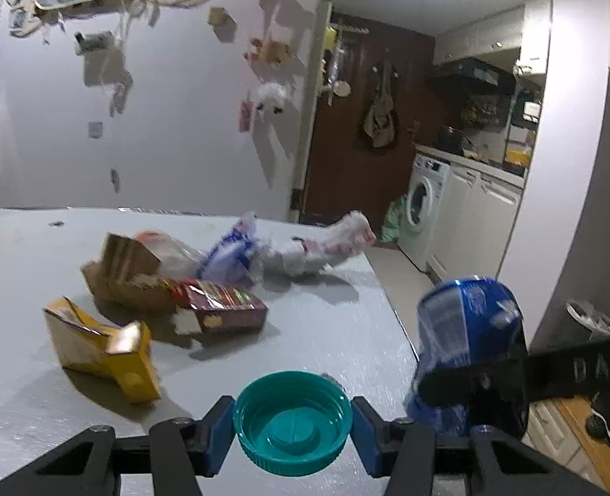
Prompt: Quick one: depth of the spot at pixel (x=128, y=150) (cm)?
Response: around 110 cm

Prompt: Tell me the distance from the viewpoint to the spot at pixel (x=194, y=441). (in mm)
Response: around 91 mm

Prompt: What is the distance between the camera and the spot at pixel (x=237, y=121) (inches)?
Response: around 43 in

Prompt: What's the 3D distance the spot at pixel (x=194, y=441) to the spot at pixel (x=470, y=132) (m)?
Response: around 3.48 m

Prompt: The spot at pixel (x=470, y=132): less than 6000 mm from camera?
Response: yes

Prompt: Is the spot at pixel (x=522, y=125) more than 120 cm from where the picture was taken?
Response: yes

